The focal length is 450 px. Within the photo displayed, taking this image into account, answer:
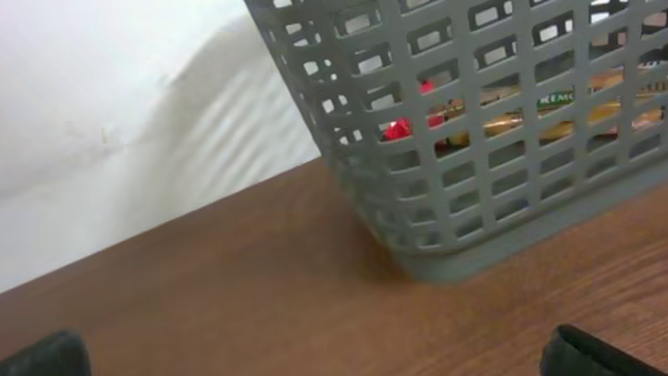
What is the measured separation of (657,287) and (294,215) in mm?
345

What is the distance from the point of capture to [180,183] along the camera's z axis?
0.599 m

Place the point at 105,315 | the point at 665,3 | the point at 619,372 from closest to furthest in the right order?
the point at 619,372, the point at 665,3, the point at 105,315

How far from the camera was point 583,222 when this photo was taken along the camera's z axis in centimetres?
35.6

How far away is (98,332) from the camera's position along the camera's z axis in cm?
44.9

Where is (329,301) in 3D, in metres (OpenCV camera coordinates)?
(-0.004, 0.094, 0.375)

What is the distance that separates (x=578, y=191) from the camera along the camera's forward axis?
326 mm

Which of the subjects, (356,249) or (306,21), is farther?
(356,249)

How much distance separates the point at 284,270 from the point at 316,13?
26.9 cm

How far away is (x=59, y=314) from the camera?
1.657ft

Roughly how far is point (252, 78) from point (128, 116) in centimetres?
15.9

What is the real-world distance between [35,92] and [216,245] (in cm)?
27.8

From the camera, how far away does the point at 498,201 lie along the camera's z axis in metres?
0.304

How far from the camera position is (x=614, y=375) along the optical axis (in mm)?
74

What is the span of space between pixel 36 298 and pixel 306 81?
1.650 ft

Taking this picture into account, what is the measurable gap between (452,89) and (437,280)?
0.160 m

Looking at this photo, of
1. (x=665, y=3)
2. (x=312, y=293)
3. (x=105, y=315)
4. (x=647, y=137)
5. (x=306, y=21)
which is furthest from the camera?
(x=105, y=315)

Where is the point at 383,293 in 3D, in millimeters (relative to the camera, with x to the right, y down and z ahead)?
(39, 85, 364)

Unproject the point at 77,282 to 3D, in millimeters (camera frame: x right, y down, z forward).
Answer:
(-323, 118, 557)

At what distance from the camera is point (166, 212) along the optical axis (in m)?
0.610

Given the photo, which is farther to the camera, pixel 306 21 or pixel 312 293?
pixel 312 293

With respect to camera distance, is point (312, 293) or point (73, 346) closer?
point (73, 346)

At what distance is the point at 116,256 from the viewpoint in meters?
0.581
